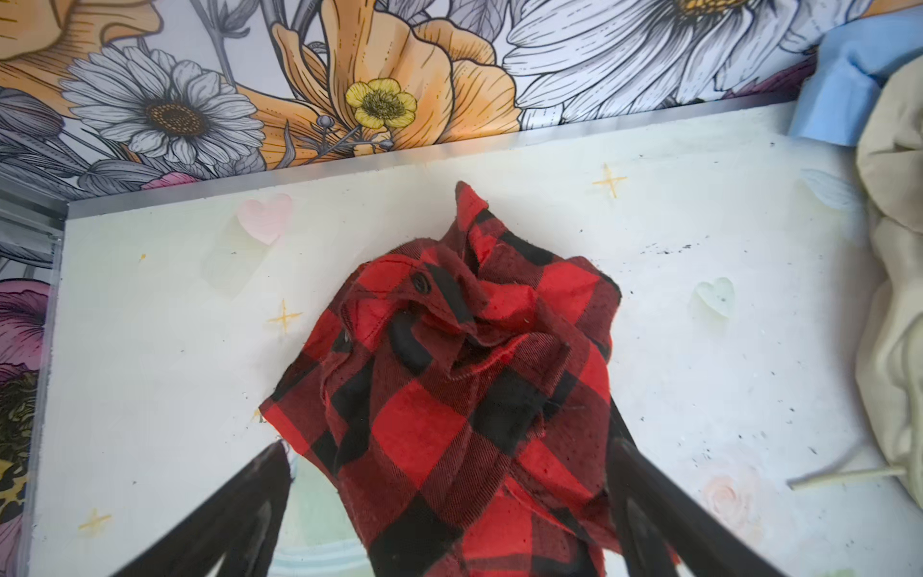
you're the gripper. is the cloth at 440,397 less than 1.7 inches from your fingertips? Return JSON.
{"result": false}

